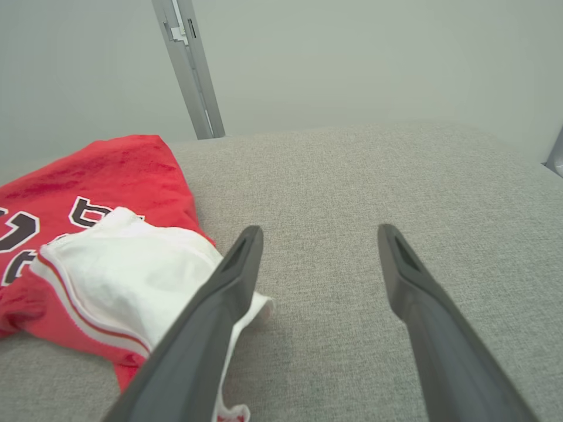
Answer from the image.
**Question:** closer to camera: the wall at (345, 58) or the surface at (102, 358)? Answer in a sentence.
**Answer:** The surface at (102, 358) is nearer the lens.

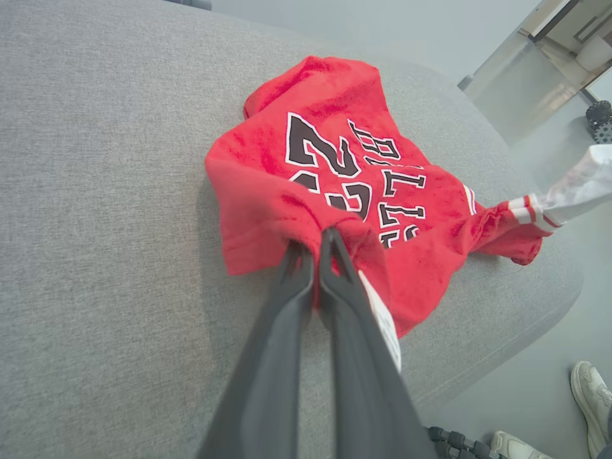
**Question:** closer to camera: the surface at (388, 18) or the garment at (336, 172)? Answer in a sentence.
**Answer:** The garment at (336, 172) is nearer the lens.

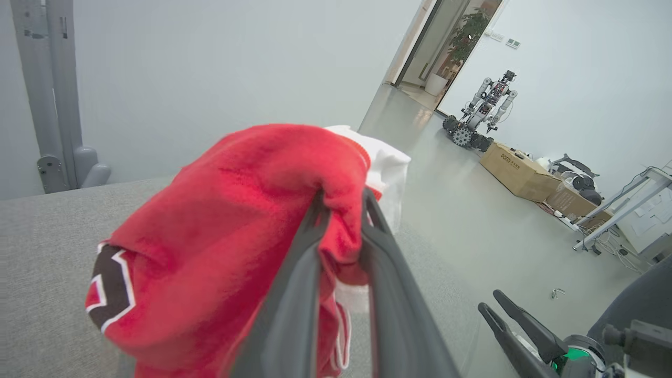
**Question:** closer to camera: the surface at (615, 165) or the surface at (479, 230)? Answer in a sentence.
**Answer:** The surface at (479, 230) is nearer the lens.

